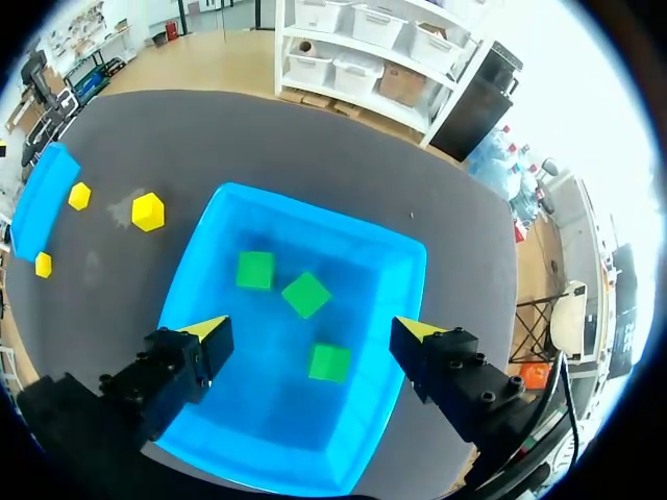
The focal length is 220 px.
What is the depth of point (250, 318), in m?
0.186
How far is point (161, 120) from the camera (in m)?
0.264
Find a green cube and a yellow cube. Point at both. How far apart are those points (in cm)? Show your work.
Green cube: pixel (306, 294), depth ~ 16.8 cm
Yellow cube: pixel (147, 207), depth ~ 18.3 cm
Offset across the image ~ 19.4 cm
Depth offset = 18.3 - 16.8 = 1.5 cm
Total distance = sqrt(offset across the image**2 + depth offset**2) = sqrt(19.4**2 + 1.5**2) = 19.5 cm
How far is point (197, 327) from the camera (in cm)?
8.2
